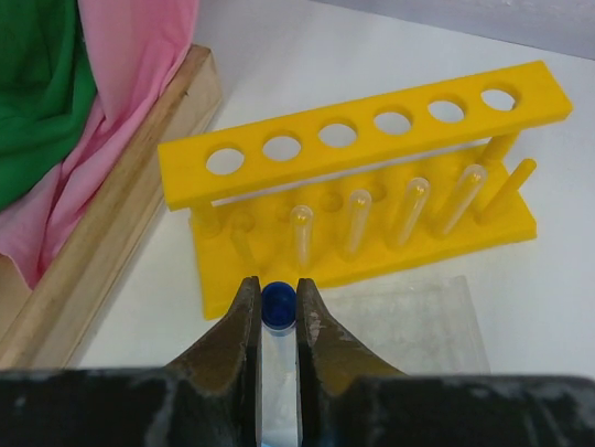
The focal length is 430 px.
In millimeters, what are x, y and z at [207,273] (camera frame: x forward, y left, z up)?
(287, 60, -33)

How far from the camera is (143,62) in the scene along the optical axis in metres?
0.31

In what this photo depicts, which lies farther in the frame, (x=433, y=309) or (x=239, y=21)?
(x=239, y=21)

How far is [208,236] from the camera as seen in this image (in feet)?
0.97

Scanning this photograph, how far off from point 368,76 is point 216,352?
1.110 ft

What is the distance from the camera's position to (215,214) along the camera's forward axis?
0.28 meters

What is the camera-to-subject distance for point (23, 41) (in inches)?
9.91

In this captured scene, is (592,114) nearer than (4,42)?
No

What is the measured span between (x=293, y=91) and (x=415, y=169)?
12.9cm

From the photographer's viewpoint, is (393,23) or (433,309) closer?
(433,309)

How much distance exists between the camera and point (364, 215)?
0.23 metres

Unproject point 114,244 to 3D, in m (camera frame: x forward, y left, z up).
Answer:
(0.275, 0.119, -0.014)

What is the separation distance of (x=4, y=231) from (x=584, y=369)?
37.4cm

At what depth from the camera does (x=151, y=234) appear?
0.31m

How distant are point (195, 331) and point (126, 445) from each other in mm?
261

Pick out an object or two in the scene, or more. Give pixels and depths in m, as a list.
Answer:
- yellow tube rack (309, 168): 0.227 m
- blue-capped tube (279, 304): 0.136 m

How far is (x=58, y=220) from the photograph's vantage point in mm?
289

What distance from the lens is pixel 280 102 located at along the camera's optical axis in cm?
36.6
